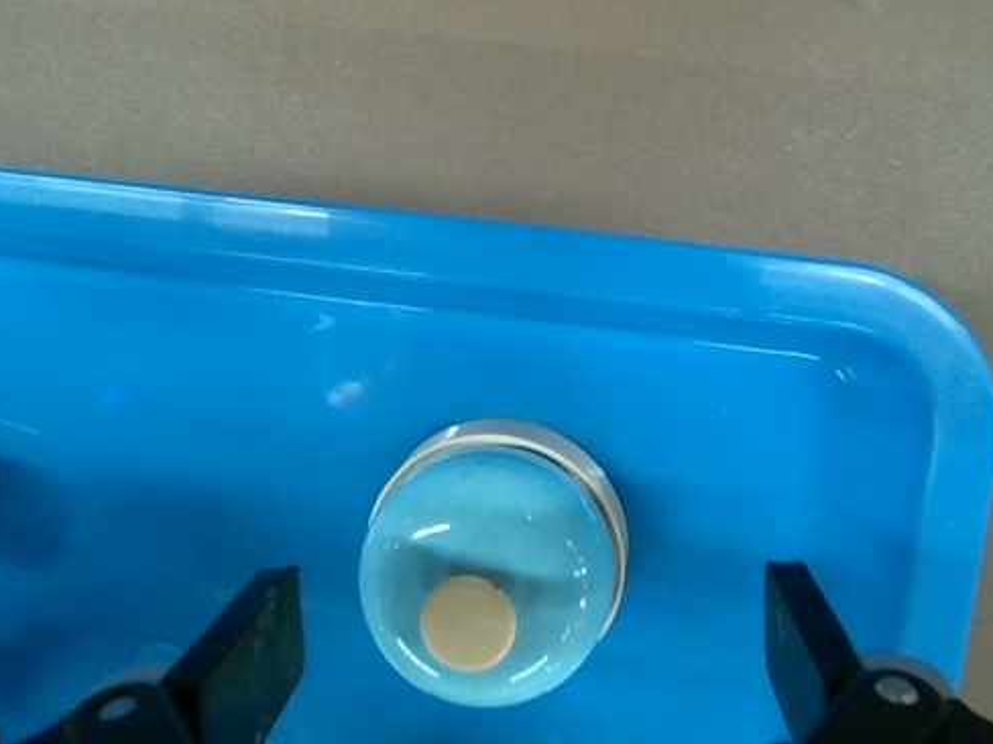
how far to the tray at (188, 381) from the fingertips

Distance is 4.2 in.

